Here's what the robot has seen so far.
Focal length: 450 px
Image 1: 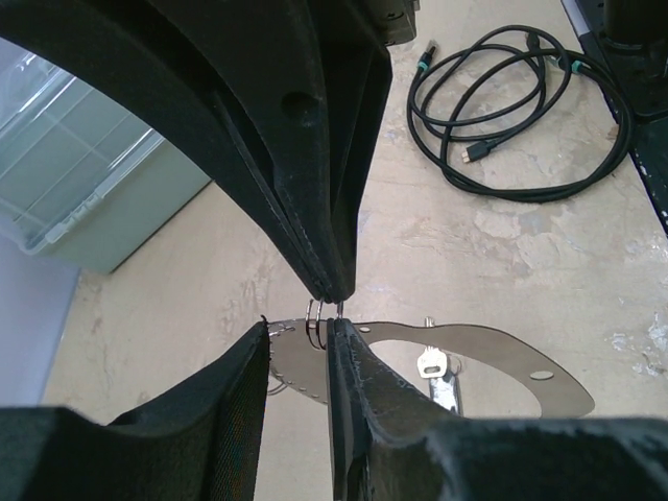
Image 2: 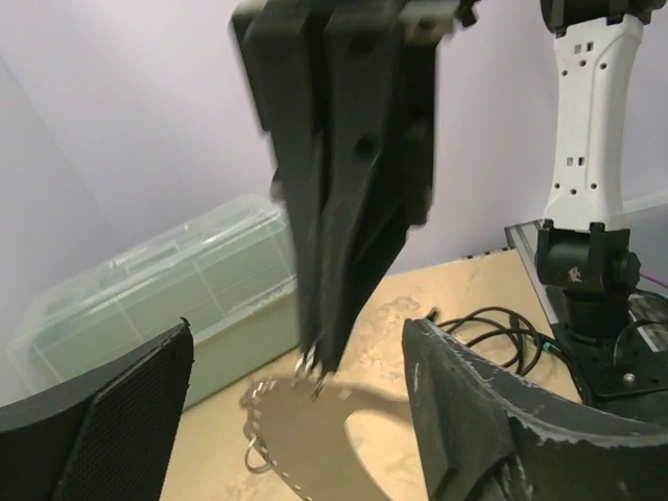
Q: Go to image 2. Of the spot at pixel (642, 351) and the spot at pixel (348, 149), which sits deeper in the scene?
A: spot at pixel (642, 351)
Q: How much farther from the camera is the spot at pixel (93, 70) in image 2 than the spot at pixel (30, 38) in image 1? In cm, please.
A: 68.2
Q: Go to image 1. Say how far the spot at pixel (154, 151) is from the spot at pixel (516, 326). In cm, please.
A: 43.1
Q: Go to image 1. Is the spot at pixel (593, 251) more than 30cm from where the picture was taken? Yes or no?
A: Yes
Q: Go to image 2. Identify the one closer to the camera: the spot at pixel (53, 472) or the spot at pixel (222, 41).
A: spot at pixel (53, 472)
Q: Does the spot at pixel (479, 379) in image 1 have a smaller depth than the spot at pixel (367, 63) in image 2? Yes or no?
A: No
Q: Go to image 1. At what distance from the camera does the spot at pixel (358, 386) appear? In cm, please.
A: 9.1
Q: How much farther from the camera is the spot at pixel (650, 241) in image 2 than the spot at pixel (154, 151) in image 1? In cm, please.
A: 9.8
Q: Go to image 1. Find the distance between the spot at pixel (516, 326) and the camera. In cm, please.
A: 35.5
